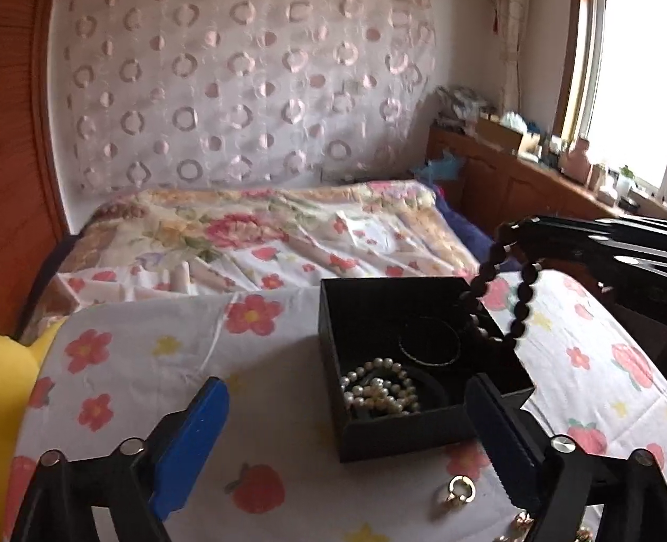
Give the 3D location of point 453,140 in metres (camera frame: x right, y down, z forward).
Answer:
(0.755, -0.844, 1.858)

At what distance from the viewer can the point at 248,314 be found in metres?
0.297

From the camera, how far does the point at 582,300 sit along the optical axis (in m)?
0.362

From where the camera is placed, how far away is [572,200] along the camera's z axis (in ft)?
3.723

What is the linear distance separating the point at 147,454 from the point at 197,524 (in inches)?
5.27

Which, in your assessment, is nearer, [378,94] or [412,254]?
[412,254]

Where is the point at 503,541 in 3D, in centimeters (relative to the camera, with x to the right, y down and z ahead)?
(10.5, 16.8, 12.8)

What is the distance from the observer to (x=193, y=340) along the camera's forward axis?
0.263 meters

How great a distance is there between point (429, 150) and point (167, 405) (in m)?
2.262

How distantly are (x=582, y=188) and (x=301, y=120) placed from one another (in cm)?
160.0

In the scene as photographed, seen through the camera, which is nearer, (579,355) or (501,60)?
(579,355)

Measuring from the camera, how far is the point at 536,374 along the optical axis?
0.824 feet

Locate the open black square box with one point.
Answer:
(502, 385)

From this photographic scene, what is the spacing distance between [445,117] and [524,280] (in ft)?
7.139

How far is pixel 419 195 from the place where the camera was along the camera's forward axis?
1.281 meters

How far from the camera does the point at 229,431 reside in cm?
19.6

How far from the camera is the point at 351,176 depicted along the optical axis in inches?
82.31

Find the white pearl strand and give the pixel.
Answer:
[383,393]

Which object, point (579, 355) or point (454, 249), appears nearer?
point (579, 355)
